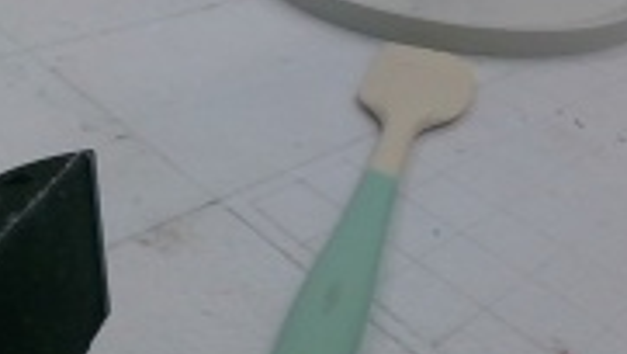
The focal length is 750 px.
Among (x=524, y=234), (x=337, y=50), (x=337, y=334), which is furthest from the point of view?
(x=337, y=50)

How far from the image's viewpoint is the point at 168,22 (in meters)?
0.329

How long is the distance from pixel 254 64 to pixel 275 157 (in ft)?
0.227

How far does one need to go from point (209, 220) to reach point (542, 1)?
0.218 metres

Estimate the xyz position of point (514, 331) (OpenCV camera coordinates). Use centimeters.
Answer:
(4.9, 3.8, 18.4)

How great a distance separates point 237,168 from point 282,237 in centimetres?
3.7

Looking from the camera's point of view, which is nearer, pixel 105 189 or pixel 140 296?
pixel 140 296

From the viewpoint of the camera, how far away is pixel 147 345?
6.80 inches

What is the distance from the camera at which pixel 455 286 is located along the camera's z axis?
197mm

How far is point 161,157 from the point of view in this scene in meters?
0.238

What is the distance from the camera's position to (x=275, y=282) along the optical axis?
194 millimetres

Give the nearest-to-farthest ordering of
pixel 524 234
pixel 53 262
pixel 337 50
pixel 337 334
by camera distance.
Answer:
1. pixel 53 262
2. pixel 337 334
3. pixel 524 234
4. pixel 337 50

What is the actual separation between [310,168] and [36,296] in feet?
0.523

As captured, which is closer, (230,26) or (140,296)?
(140,296)

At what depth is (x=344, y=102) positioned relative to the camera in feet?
0.914

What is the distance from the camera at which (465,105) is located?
279mm

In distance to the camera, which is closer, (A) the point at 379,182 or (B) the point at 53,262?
(B) the point at 53,262

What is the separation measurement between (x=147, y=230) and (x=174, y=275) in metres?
0.021

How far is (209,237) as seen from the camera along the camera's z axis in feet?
0.679

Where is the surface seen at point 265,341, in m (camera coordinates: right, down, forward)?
(-0.011, 0.038, 0.176)

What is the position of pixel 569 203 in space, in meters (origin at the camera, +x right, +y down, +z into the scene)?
(0.080, 0.008, 0.233)

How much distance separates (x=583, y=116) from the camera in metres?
0.283
